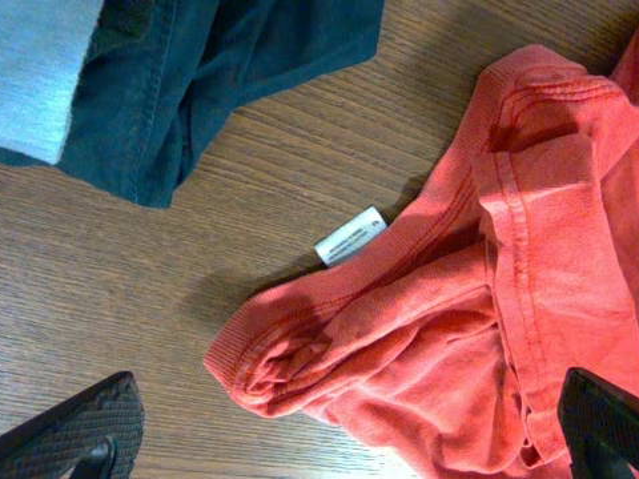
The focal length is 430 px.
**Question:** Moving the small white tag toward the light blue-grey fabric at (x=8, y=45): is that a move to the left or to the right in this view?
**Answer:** left

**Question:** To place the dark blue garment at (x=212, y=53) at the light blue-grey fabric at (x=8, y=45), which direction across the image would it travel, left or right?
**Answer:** left

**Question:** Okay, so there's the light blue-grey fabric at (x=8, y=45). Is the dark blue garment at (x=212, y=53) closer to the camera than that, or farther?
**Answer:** farther

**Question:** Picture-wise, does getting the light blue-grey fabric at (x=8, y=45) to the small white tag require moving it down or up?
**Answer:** down

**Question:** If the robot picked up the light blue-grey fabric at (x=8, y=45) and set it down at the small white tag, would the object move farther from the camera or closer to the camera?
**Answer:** farther

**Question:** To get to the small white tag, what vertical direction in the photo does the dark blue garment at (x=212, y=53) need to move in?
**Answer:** down

